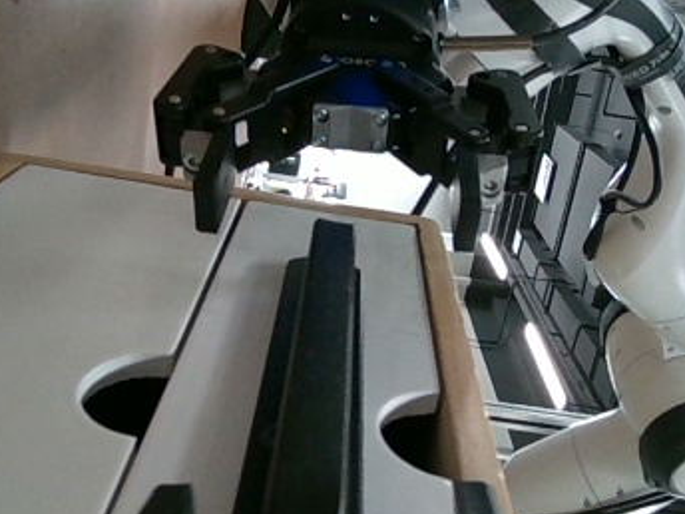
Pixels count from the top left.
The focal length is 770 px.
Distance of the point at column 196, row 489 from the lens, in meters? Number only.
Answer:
0.189
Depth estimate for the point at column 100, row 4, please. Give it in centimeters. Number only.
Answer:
46.8
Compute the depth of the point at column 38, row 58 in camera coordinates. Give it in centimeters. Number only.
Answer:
39.0
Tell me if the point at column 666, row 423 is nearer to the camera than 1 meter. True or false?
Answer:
true
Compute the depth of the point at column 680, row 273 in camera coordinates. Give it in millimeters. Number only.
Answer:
529
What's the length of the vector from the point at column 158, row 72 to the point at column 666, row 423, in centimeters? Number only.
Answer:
49.0
